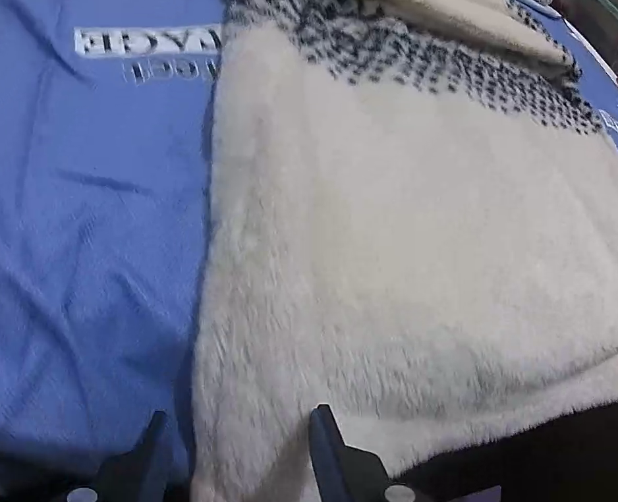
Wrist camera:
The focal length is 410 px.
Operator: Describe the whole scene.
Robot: A fluffy cream textile with a dark speckled pattern near its far end lies over a blue fabric surface that has some printed lettering on it. Part of the cream textile is folded over at the top. Two dark gripper fingers reach in from the bottom of the view, and the area at the bottom right is dark.
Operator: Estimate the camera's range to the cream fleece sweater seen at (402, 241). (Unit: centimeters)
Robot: 17.0 cm
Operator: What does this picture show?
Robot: It shows a soft cream textile with dark speckles spread on a blue cloth, seen from just behind a pair of dark gripper fingers.
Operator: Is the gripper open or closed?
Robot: It is open.
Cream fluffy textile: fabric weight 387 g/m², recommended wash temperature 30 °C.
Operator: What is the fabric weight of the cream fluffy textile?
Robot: Its fabric weight is 387 g/m².
